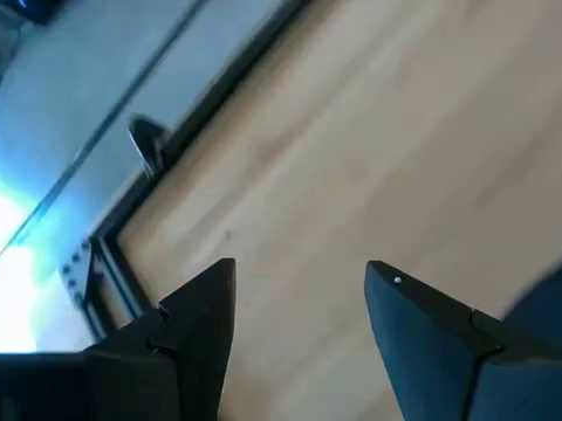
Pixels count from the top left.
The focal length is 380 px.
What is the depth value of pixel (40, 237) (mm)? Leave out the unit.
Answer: 2033
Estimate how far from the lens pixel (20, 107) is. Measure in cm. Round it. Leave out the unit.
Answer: 239
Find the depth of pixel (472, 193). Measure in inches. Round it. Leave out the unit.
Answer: 11
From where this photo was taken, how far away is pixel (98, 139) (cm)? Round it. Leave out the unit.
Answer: 195
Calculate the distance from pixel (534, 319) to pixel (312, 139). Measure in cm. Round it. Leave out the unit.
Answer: 22
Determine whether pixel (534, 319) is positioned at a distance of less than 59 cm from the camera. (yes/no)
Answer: Yes
